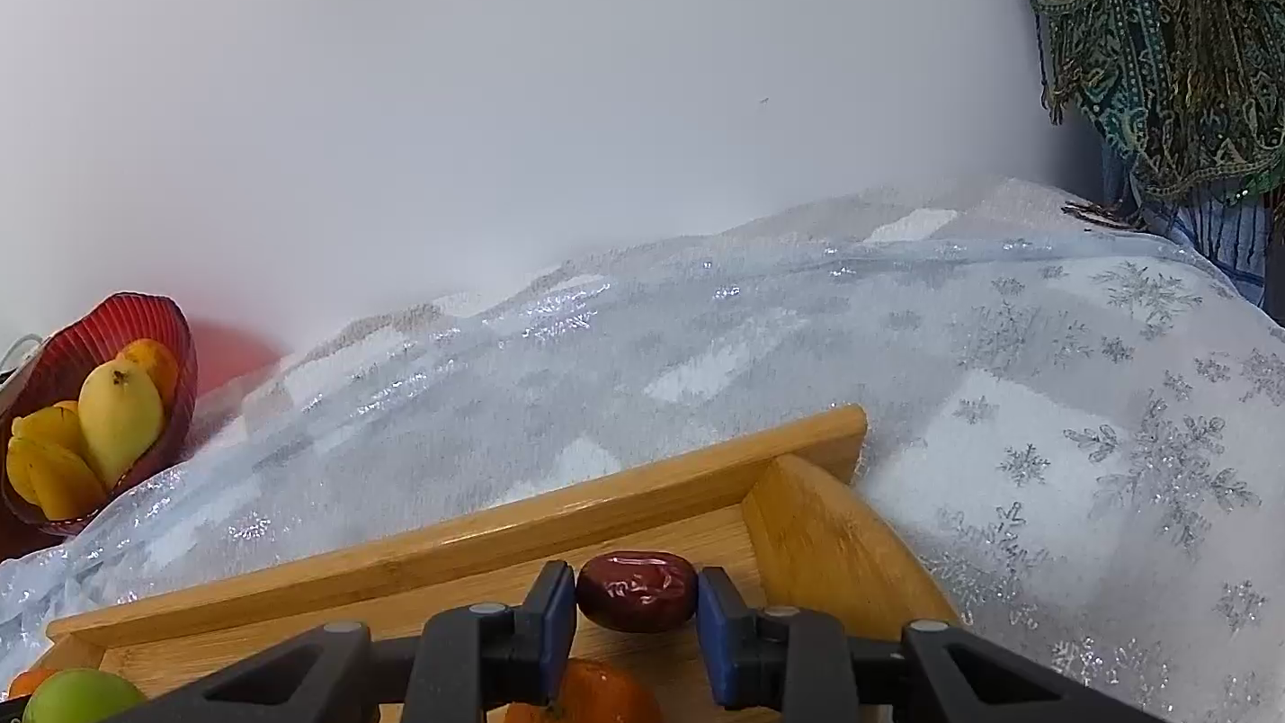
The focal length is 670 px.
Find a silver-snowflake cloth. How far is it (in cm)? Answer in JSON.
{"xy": [1122, 469], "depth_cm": 17.6}
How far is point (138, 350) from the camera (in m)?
0.41
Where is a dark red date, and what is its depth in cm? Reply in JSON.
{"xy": [628, 591], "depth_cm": 13.0}
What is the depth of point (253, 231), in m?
0.48
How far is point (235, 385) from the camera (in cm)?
51.8
